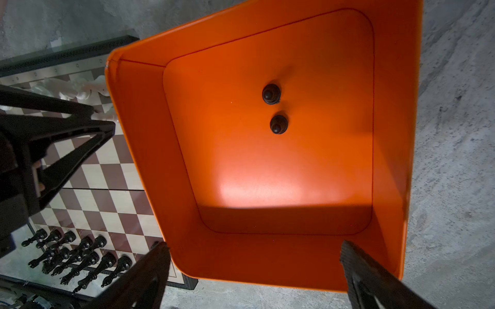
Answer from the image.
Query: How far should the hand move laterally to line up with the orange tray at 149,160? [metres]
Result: 0.087 metres to the left.
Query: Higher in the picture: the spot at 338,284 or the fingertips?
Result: The fingertips.
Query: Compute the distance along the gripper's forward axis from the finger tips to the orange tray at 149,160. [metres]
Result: Roughly 0.068 metres.
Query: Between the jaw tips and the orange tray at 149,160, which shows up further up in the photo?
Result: The orange tray at 149,160.
